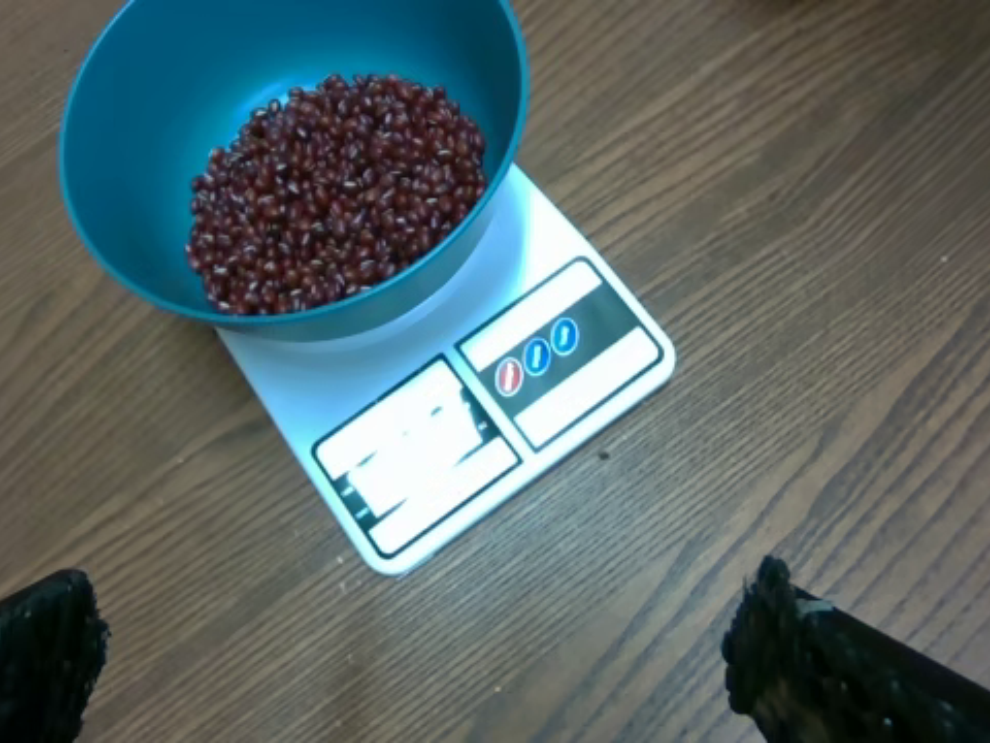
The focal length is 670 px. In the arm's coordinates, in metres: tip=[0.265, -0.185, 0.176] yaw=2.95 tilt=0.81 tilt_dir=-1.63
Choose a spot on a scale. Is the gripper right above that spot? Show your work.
Scale: at (562, 353)
Spot straight below the gripper: (487, 615)
Gap right in the picture ≈ 0.034 m
Gap up in the picture ≈ 0.101 m
Picture right, in the arm's axes = (cos(yaw), sin(yaw)) = (cos(2.95), sin(2.95)) = (-0.982, 0.190)
Picture up, in the arm's axes = (-sin(yaw), cos(yaw)) = (-0.190, -0.982)
Move = gap right × picture right + gap up × picture up = 0.034 × (-0.982, 0.190) + 0.101 × (-0.190, -0.982) = (-0.053, -0.093) m
New position = tip + move = (0.265, -0.185) + (-0.053, -0.093) = (0.212, -0.278) m
Length of the move = √((-0.053)² + (-0.093)²) = 0.107 m
Lined up (within 0.02 m)? 0.107 ≥ 0.02, so no
